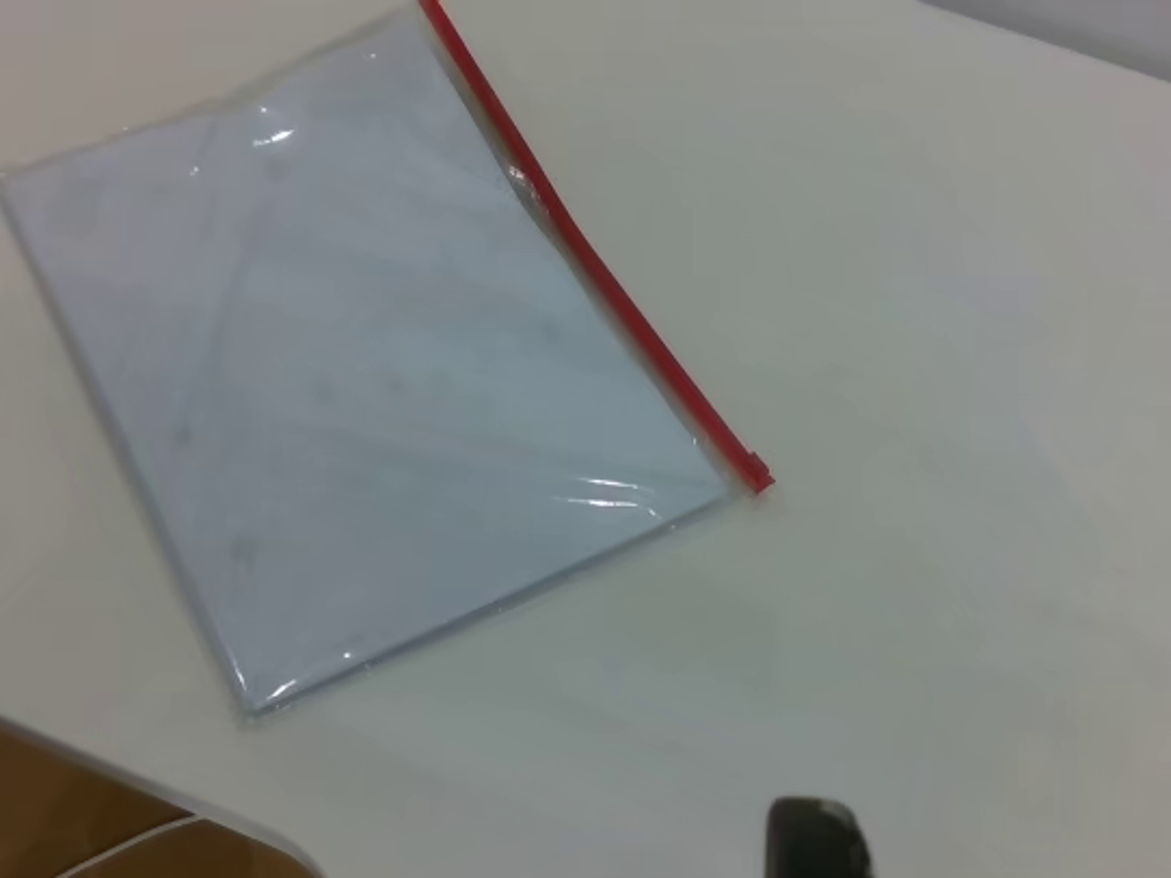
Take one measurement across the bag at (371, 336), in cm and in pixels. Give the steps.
Real span ≈ 23.2 cm
Opposite edges: (120, 455), (583, 236)
Span in the image = √((583 − 120)² + (455 − 236)²) = 512 px
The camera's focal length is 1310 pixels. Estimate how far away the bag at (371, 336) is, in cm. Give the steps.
Depth = focal length × real span ÷ span in the image = 1310 × 23.2 ÷ 512 = 59.4 cm
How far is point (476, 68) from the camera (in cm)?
67.4
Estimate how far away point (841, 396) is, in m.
0.59
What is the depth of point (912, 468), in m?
0.57
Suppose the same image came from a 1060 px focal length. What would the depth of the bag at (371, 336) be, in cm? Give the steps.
Depth = focal length × real span ÷ span in the image = 1060 × 23.2 ÷ 512 = 48.0 cm
